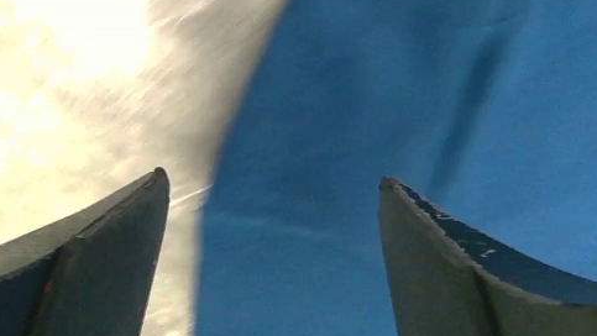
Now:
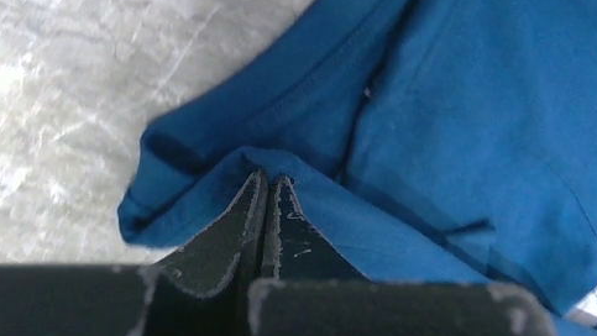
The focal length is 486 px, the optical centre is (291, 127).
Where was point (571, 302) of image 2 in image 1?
out of view
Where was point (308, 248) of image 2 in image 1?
on the gripper
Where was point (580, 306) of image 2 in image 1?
out of view
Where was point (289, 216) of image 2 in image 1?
on the gripper
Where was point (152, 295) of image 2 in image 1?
on the gripper
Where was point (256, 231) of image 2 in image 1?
on the gripper
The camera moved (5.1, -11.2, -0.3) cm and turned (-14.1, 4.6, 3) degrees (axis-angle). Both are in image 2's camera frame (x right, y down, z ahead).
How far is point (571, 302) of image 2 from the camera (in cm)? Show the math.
Same point in image 1: out of view, so can't triangulate
Estimated depth ~ 27.9 cm
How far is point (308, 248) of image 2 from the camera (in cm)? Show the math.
Same point in image 1: it moves with the camera, so can't triangulate
Estimated depth ~ 8.8 cm
